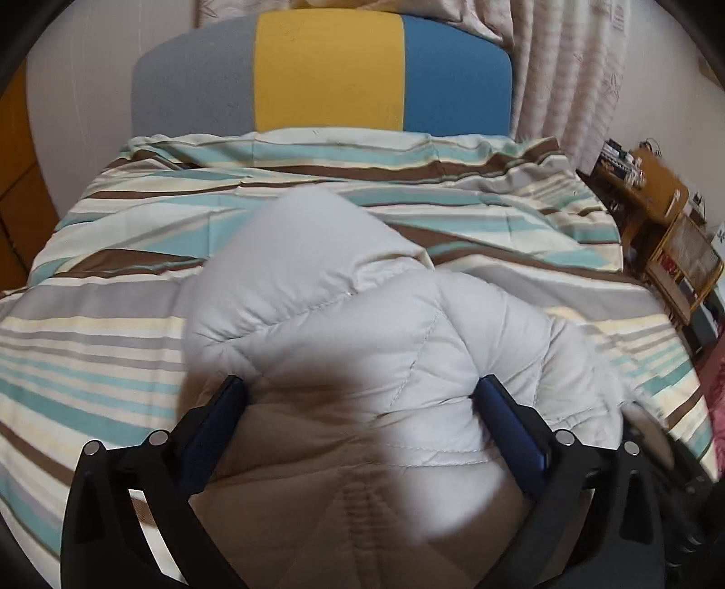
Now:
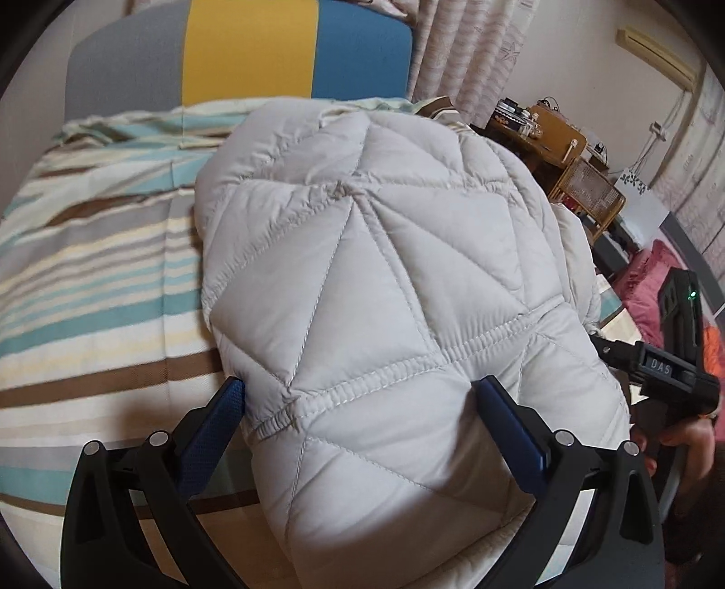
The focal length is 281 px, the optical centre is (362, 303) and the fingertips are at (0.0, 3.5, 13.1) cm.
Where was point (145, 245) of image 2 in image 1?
[143, 347]
